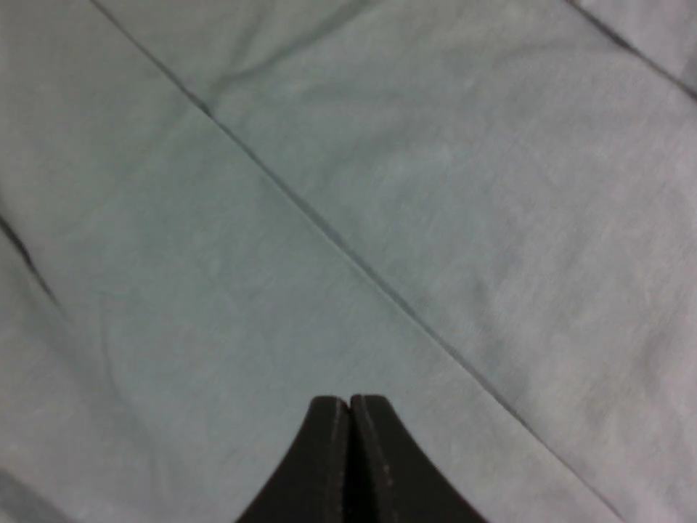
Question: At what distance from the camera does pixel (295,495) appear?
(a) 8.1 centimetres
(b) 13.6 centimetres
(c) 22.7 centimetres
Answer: a

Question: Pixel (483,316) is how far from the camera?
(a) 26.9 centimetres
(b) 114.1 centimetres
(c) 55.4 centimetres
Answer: a

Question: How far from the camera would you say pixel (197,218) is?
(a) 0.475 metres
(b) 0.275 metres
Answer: b

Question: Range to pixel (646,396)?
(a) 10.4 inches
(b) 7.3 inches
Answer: a

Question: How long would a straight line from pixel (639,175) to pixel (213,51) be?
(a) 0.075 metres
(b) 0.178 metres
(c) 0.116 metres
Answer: b

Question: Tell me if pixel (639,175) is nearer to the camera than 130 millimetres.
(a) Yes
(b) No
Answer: b

